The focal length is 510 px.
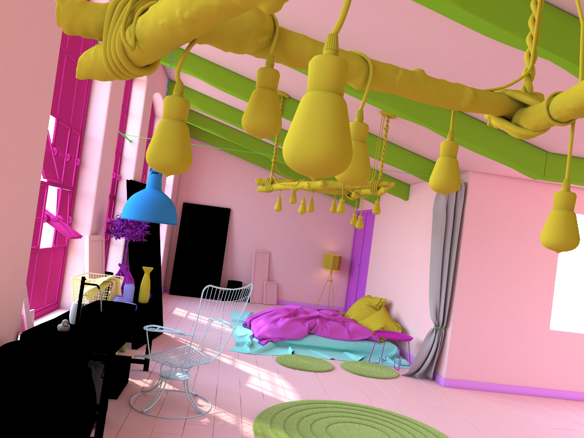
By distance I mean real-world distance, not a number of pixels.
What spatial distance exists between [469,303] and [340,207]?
238 centimetres

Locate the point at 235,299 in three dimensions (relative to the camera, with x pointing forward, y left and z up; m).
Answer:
(12.07, 1.35, -1.77)

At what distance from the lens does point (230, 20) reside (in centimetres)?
123

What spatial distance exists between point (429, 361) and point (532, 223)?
2.36m

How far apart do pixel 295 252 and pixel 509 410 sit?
23.5 feet

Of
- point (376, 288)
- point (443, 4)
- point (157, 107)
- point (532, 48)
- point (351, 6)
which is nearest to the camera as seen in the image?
point (532, 48)

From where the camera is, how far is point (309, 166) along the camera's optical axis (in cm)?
70

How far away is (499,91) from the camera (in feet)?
5.54

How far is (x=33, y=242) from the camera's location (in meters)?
4.22

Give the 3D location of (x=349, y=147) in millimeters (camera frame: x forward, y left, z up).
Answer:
(708, -81, 108)

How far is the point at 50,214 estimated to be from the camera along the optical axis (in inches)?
184

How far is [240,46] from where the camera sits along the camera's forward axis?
4.21 feet

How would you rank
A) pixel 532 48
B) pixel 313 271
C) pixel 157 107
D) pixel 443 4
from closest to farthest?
1. pixel 532 48
2. pixel 443 4
3. pixel 157 107
4. pixel 313 271

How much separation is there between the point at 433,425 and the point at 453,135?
4.33 meters

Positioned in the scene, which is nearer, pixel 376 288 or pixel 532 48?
pixel 532 48

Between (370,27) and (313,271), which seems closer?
(370,27)

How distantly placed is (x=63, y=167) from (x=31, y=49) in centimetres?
169

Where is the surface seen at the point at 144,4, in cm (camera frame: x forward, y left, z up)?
(122, 36, 53)

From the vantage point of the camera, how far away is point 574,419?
6077mm

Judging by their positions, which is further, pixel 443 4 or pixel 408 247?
pixel 408 247

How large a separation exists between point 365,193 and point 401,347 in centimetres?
342

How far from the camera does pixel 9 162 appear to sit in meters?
3.10

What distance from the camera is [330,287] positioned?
1273 centimetres
